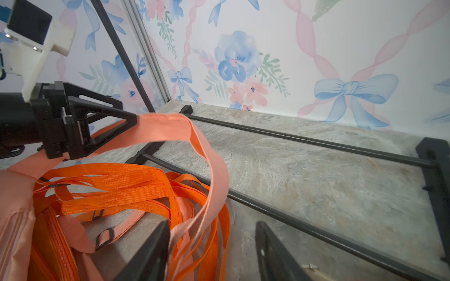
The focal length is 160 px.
the orange crescent bag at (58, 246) vertical offset from gripper line, gripper frame	15 cm down
fingertip plane to the orange crescent bag	8 cm
gripper lateral delta to the orange crescent bag	24 cm to the left
